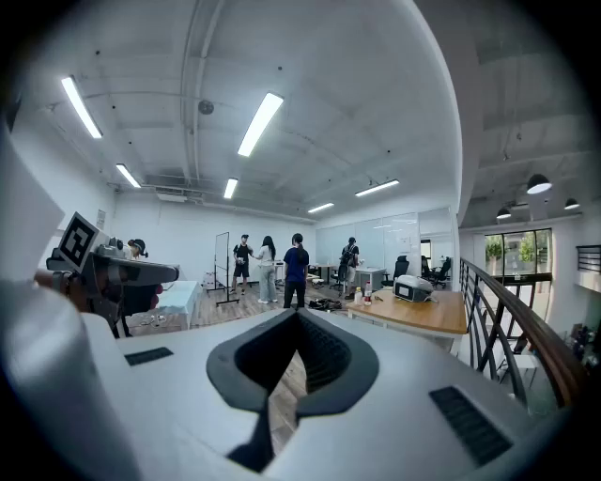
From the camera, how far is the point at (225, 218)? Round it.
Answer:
501 cm
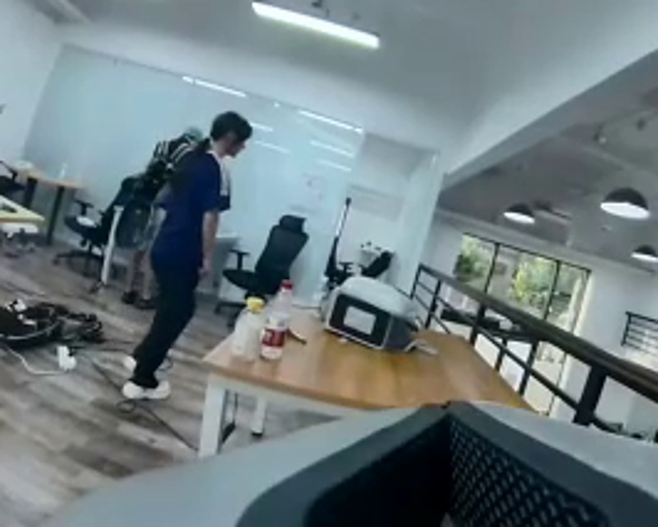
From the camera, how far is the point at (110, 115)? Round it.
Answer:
454 cm
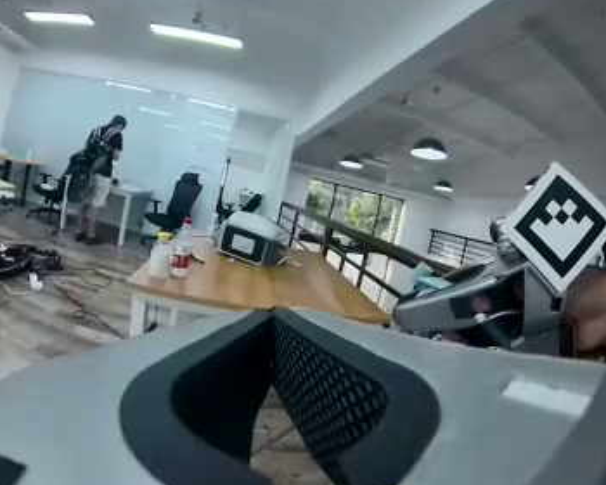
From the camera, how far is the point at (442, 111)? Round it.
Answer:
471 cm
